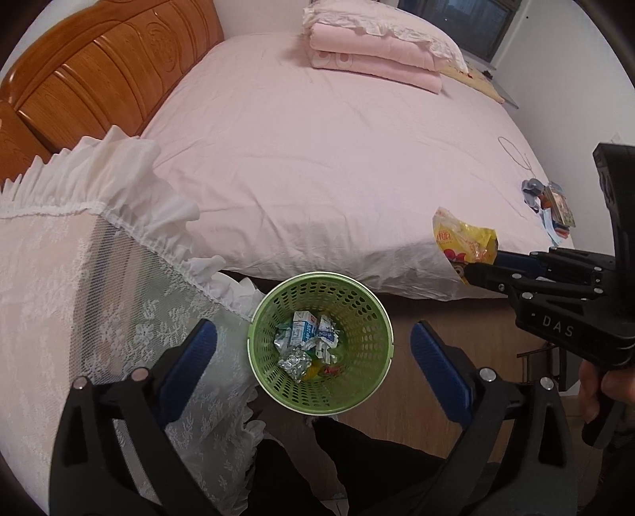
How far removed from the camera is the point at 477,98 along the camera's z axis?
1.014 meters

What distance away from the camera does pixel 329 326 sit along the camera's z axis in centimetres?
62.6

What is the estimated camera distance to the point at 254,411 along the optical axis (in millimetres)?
797

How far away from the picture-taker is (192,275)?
11.87 inches

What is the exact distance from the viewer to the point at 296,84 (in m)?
0.761

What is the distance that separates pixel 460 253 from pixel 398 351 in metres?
0.928

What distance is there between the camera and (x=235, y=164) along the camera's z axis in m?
0.575

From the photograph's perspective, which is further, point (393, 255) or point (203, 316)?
point (393, 255)

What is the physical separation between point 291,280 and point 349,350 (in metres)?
0.310

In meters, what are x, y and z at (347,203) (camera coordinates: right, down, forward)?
(0.078, -0.128, 0.556)

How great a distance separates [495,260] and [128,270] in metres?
0.331

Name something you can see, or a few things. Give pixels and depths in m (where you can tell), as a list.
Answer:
- green mesh waste basket (373, 318)
- lace-covered nightstand (80, 278)
- crumpled silver blister pack (294, 362): 0.564 m
- small white-blue carton (303, 330): 0.603 m
- wooden headboard (91, 79)
- pink sheet (336, 158): 0.612 m

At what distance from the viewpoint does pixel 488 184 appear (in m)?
0.671

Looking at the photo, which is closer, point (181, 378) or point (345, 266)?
point (181, 378)

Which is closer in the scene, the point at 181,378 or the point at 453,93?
the point at 181,378

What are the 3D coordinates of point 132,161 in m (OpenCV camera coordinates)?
(-0.180, -0.097, 0.180)

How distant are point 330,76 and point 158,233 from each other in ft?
3.178

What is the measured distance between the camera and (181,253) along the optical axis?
275 millimetres
